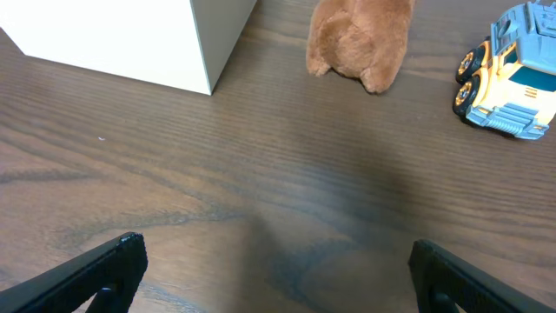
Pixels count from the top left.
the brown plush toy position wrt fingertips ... Right: 6.4 centimeters, up: 7.1 centimeters and forward: 16.6 centimeters
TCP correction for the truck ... Right: 17.4 centimeters and up: 2.1 centimeters
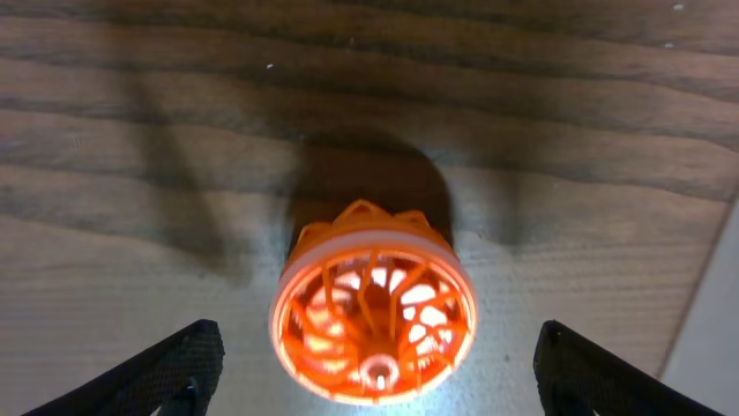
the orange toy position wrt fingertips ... Right: 0.1 centimeters, up: 1.4 centimeters and back: 0.5 centimeters
